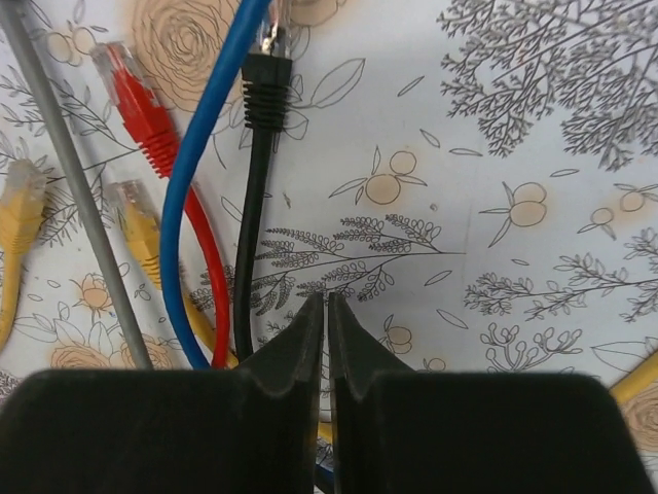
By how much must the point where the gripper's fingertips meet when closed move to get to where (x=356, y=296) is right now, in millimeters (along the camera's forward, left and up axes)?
(6, -12, 2)

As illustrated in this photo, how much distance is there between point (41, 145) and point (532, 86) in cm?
17.2

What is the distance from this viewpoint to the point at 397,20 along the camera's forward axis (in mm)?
114

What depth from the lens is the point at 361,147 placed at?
131mm

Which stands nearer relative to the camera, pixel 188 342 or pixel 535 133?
pixel 535 133

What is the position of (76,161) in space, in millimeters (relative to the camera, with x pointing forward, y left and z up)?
(140, 89, 32)

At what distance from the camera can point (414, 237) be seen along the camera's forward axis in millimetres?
141

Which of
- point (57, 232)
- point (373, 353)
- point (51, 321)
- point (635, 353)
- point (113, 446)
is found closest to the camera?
point (113, 446)

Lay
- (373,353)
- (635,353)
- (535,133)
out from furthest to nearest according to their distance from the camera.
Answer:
(635,353), (535,133), (373,353)

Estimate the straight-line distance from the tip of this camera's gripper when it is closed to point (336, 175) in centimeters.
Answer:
4.7

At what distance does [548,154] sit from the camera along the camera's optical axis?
122 mm

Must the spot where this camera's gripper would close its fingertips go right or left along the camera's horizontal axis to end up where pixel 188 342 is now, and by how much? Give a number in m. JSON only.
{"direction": "left", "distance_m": 0.051}

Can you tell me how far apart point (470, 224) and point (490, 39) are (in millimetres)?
56

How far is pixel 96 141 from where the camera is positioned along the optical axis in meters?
0.15

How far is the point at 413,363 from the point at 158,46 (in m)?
0.15

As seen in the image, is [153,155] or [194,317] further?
[194,317]

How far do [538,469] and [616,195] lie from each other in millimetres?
124

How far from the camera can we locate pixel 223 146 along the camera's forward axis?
139mm

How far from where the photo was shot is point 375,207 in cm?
13.9

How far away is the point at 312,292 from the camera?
0.16m

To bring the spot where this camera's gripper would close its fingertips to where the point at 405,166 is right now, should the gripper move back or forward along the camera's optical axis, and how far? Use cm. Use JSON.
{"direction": "back", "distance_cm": 1.8}

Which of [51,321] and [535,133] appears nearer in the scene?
[535,133]

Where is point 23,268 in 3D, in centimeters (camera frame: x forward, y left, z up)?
(18.0, 13.8, -0.7)

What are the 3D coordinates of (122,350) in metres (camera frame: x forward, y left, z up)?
(0.191, 0.098, -0.047)

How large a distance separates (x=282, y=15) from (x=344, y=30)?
19 mm

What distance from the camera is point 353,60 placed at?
12.0 centimetres

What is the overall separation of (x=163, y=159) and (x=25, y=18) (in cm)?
6.5
